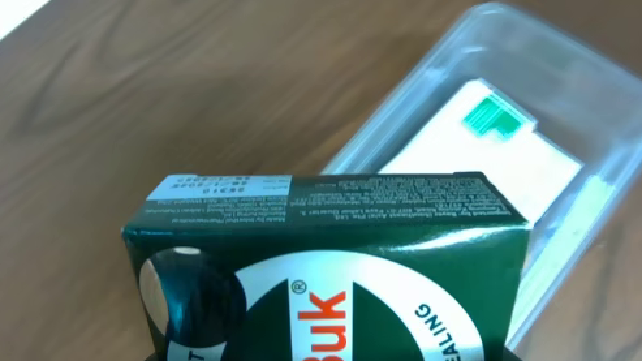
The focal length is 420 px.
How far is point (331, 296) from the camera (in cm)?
6.6
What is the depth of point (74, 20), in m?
0.41
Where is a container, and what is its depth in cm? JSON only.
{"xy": [603, 115], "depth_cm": 32.5}
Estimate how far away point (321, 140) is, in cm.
35.3
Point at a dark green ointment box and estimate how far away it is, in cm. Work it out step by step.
Location: (328, 283)
Edges: (147, 312), (510, 308)
Size in pixels = sqrt((510 - 147)**2 + (312 - 308)**2) = 363 px
Actual size ~ 5.9 cm
Depth = focal length * actual size / size in pixels = 420 * 5.9 / 363 = 6.8 cm
